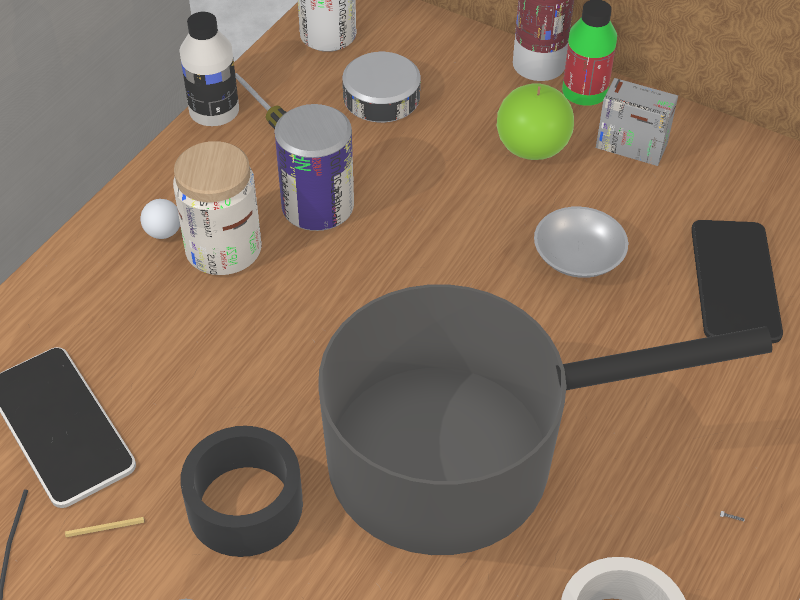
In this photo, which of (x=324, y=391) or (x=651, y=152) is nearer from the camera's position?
(x=324, y=391)

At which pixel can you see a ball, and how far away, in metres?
(160, 218), 1.267 metres

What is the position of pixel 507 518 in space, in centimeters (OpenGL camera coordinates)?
(8.8, -17.8, -105.5)

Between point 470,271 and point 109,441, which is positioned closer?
point 109,441

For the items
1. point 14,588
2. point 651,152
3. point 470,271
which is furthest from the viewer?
point 651,152

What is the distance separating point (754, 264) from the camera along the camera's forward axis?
1.268 metres

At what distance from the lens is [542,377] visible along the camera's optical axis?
3.629 feet

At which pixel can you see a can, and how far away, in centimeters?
[381,87], 139.2 centimeters

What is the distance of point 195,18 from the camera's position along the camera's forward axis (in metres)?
1.330

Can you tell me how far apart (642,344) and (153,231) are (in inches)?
19.12

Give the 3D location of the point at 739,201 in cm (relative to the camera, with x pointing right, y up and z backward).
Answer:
(35.0, 10.1, -133.4)

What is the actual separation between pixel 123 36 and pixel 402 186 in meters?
0.564

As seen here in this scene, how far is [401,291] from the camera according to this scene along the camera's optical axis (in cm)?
110.3

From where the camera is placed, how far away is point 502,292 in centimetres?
125.4

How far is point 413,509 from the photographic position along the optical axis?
101.6 centimetres

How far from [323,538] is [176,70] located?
0.967m

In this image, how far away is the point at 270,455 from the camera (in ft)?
3.602

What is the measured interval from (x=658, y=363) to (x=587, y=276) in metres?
0.213

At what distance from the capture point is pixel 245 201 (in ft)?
3.947
